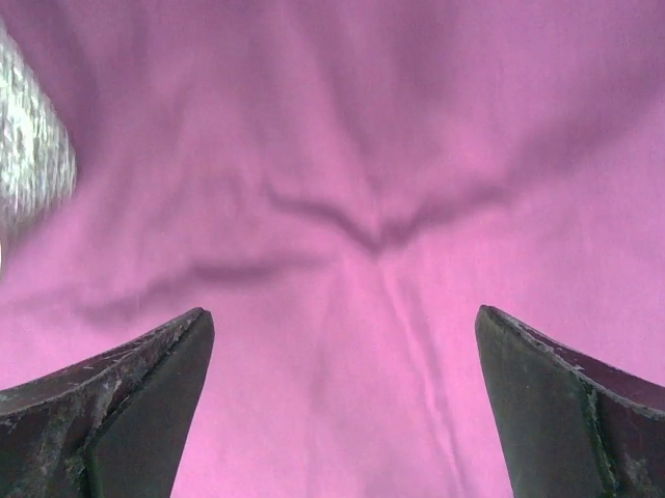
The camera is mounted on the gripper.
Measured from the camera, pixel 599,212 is 7.7 in away.
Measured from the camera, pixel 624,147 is 7.0 in away.
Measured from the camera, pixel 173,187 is 8.2 in away.
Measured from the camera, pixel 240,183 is 8.0 in away.
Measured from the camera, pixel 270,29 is 6.6 in away.
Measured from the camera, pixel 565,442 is 3.3 in away.
